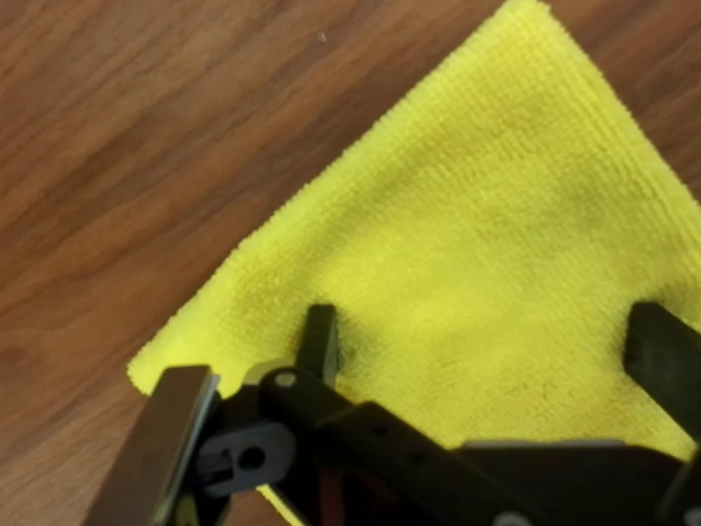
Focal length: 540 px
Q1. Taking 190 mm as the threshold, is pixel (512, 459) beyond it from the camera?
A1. No.

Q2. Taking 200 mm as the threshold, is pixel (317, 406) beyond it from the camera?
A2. No.

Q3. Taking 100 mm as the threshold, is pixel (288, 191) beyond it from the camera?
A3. Yes.

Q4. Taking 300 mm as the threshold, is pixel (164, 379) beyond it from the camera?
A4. No.

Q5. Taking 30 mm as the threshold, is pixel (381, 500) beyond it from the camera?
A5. Yes.

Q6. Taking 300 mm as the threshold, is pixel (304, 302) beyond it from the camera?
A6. No.

